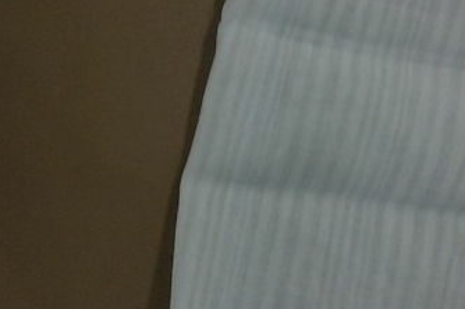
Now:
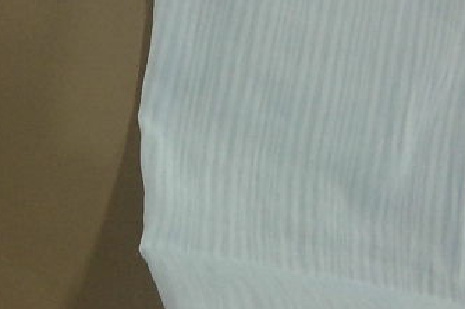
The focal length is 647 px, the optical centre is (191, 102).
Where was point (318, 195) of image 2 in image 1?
out of view
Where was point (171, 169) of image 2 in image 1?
out of view
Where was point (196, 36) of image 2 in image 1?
out of view
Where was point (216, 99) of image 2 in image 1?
out of view
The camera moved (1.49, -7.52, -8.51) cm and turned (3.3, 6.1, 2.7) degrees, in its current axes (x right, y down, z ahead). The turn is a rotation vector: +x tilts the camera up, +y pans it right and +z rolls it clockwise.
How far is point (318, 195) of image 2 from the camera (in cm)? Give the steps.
In image 1: out of view, so can't triangulate
Depth by eye ≈ 27.7 cm
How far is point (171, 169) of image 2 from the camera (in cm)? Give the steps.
In image 1: out of view, so can't triangulate
Depth by eye ≈ 26.8 cm
